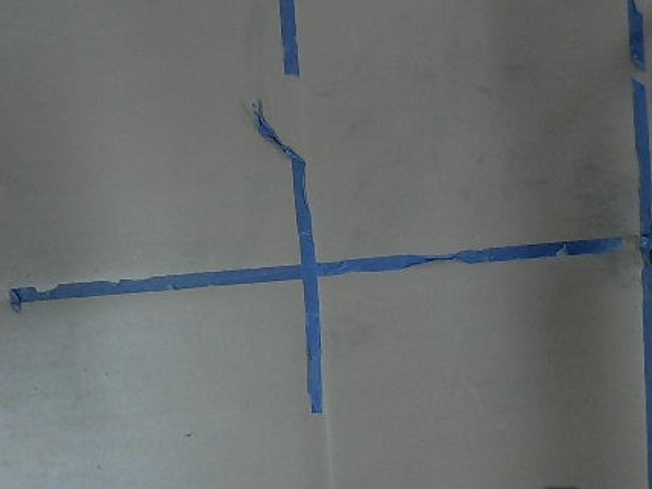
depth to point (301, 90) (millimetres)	480
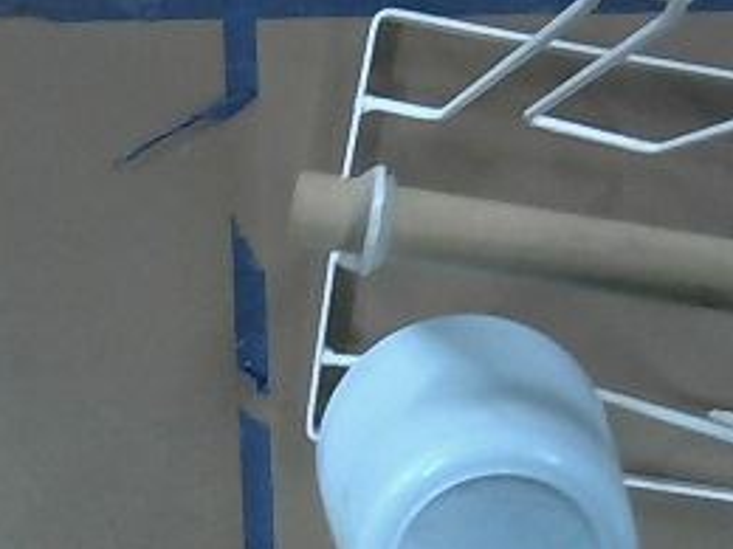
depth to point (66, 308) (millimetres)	409
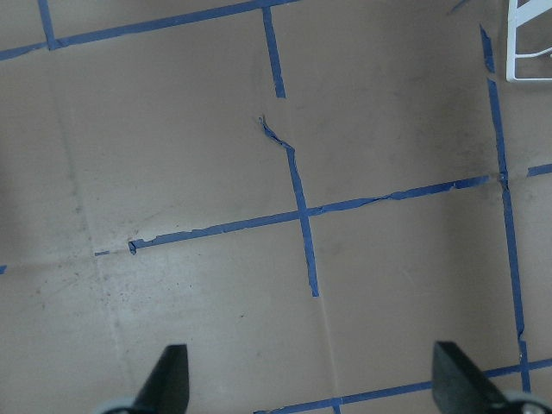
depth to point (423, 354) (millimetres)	488
